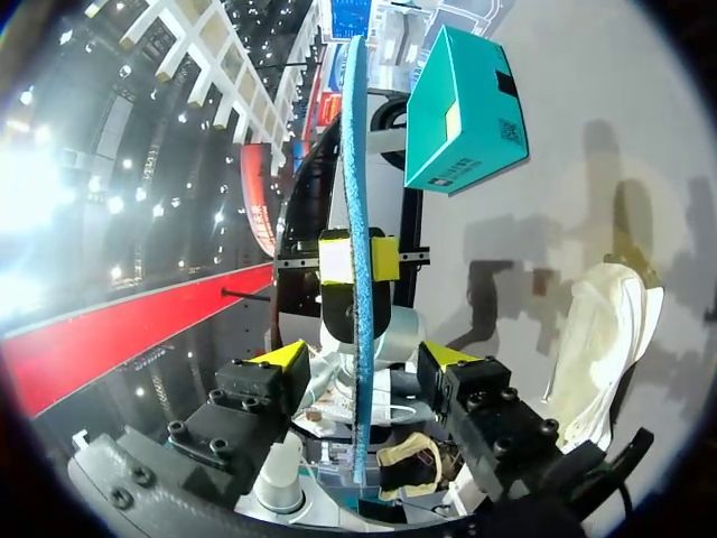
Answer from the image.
Estimate the real-world distance between the spot at (495, 223) and the spot at (374, 212). Use m. Return JSON.
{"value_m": 2.26}
closest to cam between the spot at (180, 360) and the spot at (217, 151)? Return JSON.
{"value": "spot at (180, 360)"}
The spot at (212, 104) is how far from the camera, in m? Return JSON.
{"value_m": 4.36}
